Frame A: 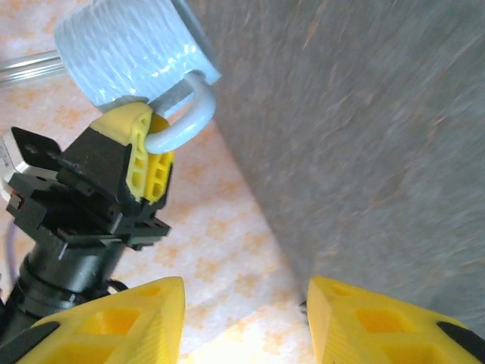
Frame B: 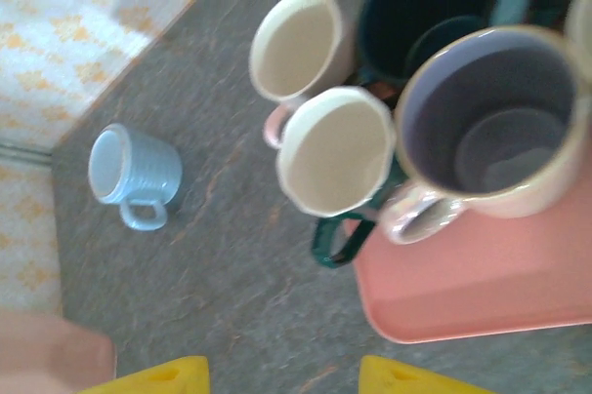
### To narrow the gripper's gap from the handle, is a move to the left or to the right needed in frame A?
Left

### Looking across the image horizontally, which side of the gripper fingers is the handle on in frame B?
Right

